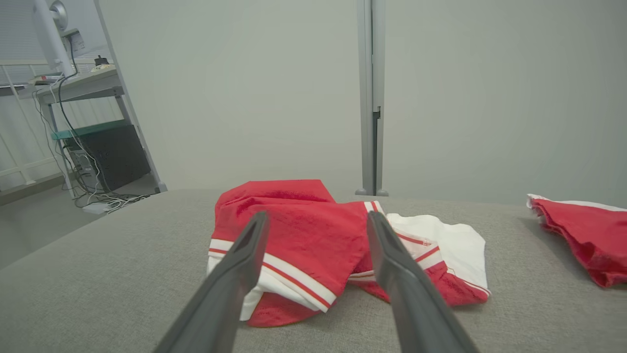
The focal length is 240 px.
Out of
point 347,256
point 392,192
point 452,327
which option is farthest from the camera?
point 392,192

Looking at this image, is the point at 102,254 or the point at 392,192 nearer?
the point at 102,254

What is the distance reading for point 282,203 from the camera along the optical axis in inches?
9.61

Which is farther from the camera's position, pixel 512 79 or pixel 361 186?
pixel 361 186

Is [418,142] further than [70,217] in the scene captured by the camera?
No

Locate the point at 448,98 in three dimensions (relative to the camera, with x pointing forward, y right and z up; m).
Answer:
(0.626, 0.358, 0.252)

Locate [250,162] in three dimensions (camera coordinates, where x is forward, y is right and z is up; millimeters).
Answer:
(927, -240, 123)

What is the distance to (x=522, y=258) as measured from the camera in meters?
0.263

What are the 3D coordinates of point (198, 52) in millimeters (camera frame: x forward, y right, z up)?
(814, -388, 483)

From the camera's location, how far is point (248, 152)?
913 mm

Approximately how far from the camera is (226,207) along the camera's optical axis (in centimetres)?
25.8

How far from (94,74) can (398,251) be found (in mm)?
1478

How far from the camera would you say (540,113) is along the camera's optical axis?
56.7 centimetres

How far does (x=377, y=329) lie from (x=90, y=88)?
1.595m

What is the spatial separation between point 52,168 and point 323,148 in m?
2.690

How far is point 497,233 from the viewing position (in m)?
0.314

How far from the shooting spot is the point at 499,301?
21.4 centimetres

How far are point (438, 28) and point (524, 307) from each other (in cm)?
64.0

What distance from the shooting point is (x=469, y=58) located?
0.579 metres

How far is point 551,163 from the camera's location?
0.595 m

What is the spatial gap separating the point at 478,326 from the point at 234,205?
0.810ft

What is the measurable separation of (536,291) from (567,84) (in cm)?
59.7

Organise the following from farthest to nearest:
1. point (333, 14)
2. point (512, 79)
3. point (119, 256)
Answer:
point (333, 14) → point (512, 79) → point (119, 256)
